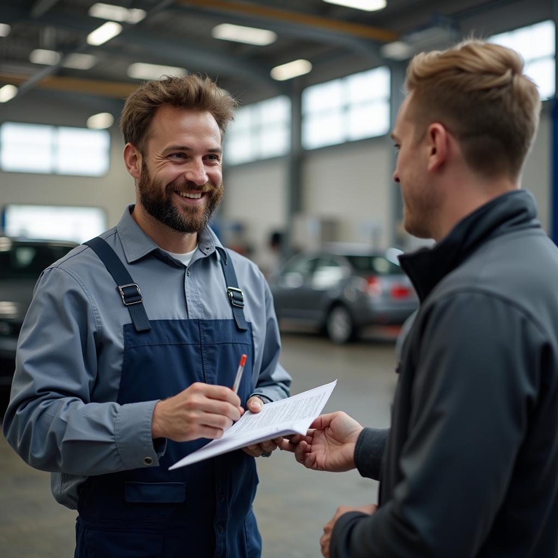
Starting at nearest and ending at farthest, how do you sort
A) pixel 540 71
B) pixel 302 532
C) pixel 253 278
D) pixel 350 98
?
pixel 253 278 < pixel 302 532 < pixel 540 71 < pixel 350 98

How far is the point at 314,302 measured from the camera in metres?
12.4

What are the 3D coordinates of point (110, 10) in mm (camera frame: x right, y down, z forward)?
(-3642, -5815, 15578)

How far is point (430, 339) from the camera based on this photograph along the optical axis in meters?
1.13

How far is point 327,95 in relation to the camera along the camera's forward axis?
64.7ft

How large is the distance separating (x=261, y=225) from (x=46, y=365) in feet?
70.0

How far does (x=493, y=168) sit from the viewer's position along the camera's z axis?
124 centimetres

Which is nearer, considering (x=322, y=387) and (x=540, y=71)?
(x=322, y=387)

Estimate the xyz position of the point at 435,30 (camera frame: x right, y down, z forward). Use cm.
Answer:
(304, -483, 1395)

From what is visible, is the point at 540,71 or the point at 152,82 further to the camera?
the point at 540,71

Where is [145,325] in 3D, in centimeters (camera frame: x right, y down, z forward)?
(-35, 12, 186)

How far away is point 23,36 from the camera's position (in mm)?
19234

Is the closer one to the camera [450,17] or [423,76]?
[423,76]

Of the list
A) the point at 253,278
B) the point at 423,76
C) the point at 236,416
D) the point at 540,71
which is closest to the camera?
the point at 423,76

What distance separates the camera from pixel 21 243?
7008 mm

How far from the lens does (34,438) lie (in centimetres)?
174

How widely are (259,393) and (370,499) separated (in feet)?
8.88

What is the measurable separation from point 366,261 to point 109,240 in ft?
32.9

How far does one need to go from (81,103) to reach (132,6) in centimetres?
1197

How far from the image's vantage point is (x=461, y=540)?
107 cm

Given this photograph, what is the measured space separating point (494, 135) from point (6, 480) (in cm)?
453

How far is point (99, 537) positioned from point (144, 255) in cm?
74

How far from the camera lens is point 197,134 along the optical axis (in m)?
2.08
